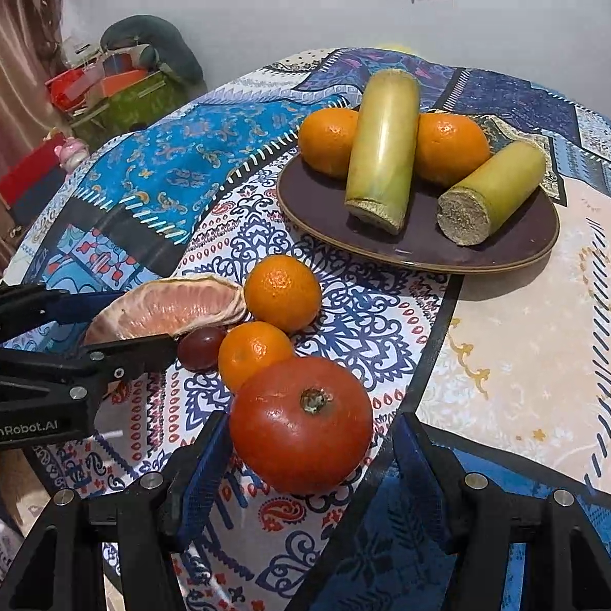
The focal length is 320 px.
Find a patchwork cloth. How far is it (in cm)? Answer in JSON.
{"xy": [579, 365], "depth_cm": 12.1}
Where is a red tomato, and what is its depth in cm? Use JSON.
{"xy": [301, 417], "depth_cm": 9.1}
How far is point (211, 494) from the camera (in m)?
0.089
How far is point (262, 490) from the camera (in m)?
0.110
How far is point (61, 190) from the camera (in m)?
0.260
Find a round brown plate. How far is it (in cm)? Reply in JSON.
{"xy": [310, 198], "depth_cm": 18.9}
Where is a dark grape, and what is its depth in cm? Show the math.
Pixel: (198, 347)
Opposite edges: (192, 371), (206, 326)
Size in the image = sqrt((206 - 192)**2 + (371 - 326)**2) = 47 px
Actual size ~ 2.2 cm
Distance = focal length * actual size / size in the image = 320 * 2.2 / 47 = 15.0 cm
